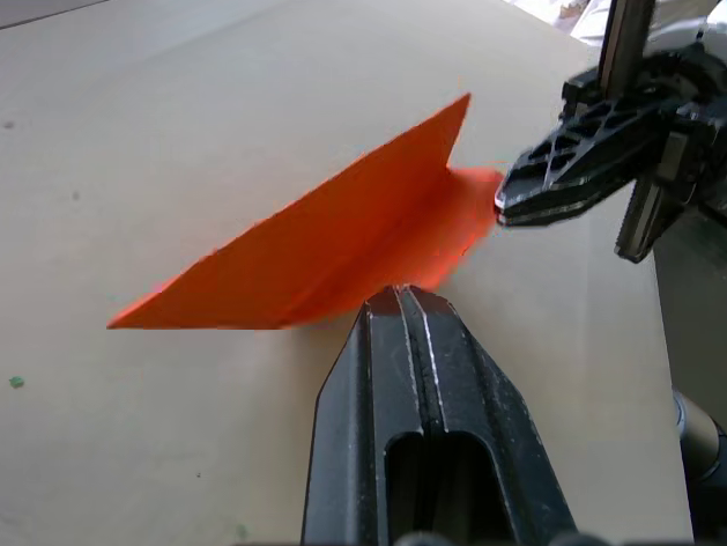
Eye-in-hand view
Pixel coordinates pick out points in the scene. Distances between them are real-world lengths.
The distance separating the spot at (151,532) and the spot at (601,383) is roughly 20 cm.
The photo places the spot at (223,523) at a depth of 13 cm.
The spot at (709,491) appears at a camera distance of 34 cm.
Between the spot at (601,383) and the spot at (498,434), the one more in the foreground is the spot at (498,434).
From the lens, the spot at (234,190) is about 22 cm away.
